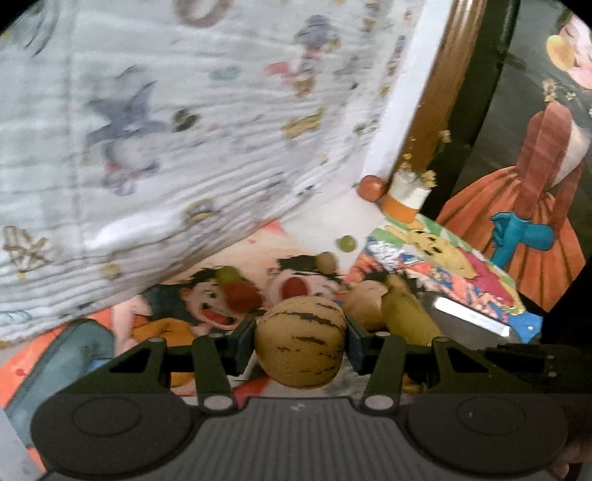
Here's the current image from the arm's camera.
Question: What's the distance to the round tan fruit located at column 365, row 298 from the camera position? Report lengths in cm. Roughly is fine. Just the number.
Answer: 27

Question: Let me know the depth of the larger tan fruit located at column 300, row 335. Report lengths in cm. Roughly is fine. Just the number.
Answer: 12

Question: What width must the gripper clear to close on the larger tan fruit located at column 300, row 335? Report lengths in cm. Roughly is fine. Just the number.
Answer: 4

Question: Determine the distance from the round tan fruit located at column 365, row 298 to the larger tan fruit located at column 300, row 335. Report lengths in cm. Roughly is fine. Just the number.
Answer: 16

